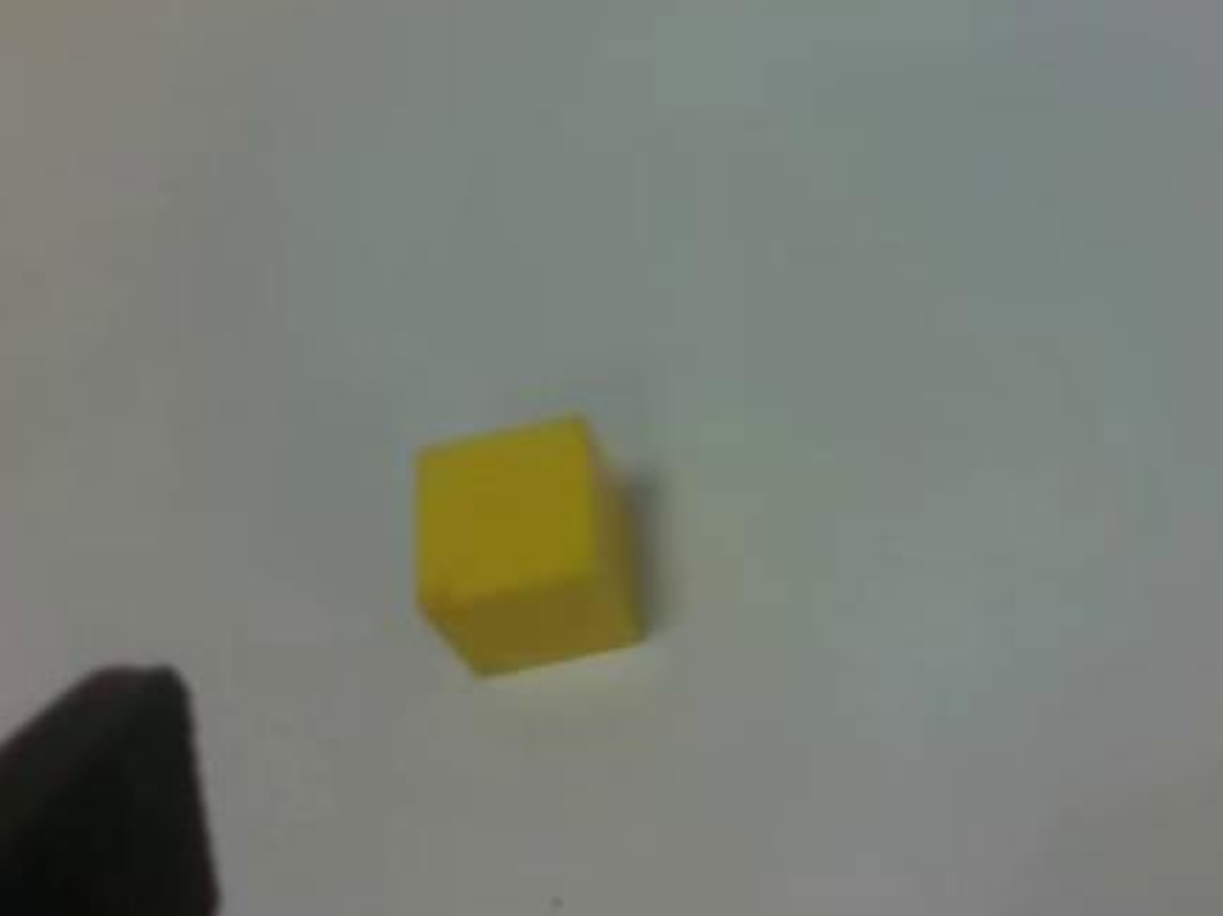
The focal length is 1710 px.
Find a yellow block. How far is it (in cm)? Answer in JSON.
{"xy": [519, 511], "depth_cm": 38.4}
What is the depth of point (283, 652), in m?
0.42
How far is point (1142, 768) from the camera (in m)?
0.37
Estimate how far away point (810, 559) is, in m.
0.41
